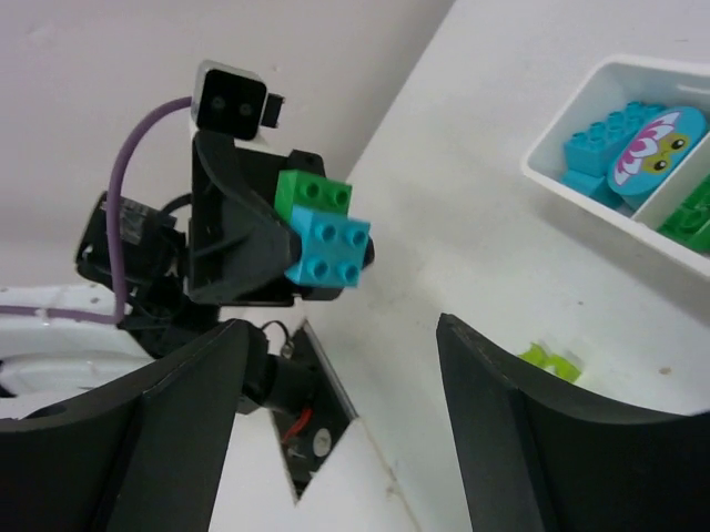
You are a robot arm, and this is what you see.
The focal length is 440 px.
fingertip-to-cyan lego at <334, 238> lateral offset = Left 0.004 m.
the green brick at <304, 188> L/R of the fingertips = Left.
